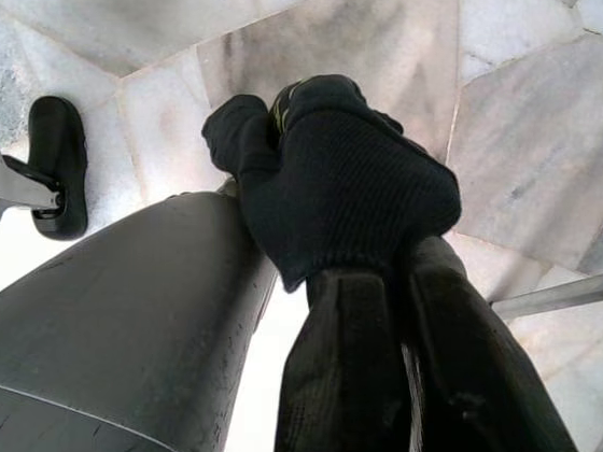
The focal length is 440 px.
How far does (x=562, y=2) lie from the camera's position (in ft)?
1.866

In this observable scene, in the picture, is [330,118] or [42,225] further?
[42,225]

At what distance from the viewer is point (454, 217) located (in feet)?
0.290

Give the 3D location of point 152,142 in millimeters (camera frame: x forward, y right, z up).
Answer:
(592, -200, 112)

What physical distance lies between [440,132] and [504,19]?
0.166 metres

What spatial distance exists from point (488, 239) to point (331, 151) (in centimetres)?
59.9

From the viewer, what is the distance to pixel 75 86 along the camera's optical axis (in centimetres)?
57.6

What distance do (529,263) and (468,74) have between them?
28.6 centimetres

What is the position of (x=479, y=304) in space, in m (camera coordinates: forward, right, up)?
(0.064, 0.027, -0.012)

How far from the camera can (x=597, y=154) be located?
1.990ft

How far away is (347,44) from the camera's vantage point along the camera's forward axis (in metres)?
0.572

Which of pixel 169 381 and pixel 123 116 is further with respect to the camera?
pixel 123 116

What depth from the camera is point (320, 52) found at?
1.880 ft

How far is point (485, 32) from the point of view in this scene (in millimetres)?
572

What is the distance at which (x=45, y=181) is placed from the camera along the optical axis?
21.57 inches

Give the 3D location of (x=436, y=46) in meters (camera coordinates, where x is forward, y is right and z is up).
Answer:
(0.574, 0.179, 0.237)

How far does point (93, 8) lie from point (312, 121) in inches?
22.79

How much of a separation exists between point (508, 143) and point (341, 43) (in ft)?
0.882

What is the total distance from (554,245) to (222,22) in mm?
558

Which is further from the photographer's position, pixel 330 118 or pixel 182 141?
pixel 182 141

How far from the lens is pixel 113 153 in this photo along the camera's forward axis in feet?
1.952
